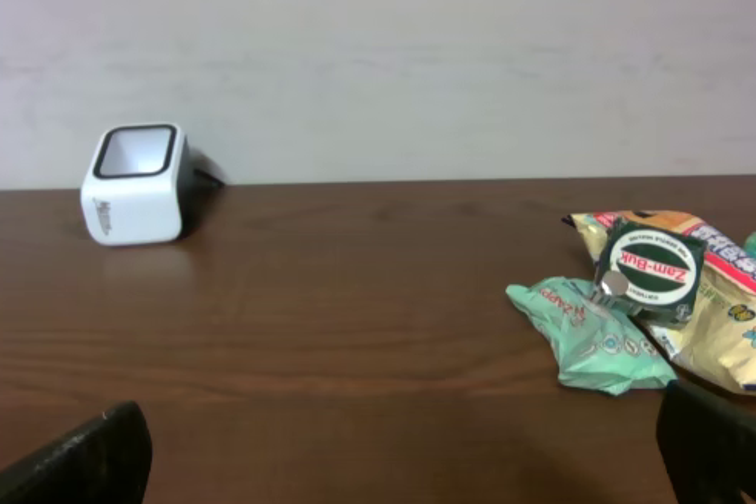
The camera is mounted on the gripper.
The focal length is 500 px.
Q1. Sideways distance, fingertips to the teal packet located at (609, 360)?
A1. right: 133 mm

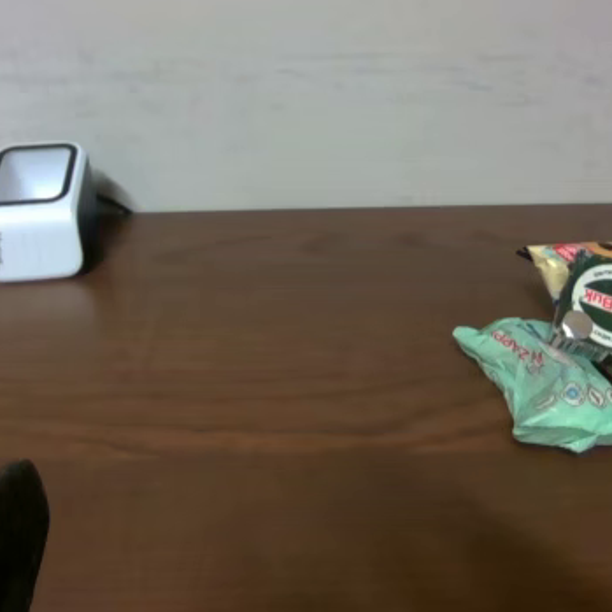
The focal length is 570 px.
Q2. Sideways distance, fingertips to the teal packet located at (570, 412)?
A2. right: 133 mm

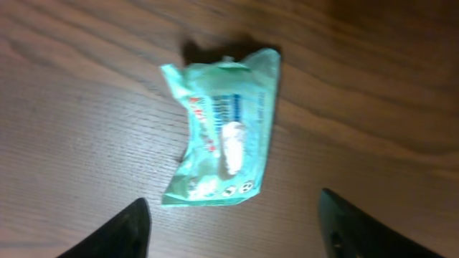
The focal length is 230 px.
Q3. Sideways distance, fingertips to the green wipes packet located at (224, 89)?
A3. left: 2 mm

